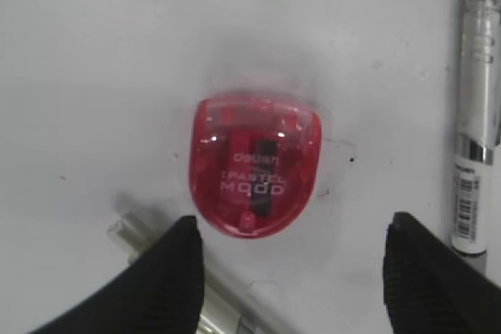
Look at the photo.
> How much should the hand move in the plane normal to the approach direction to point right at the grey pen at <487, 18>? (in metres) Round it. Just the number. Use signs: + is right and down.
(0.06, -0.05)
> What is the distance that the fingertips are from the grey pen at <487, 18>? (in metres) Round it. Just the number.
0.08
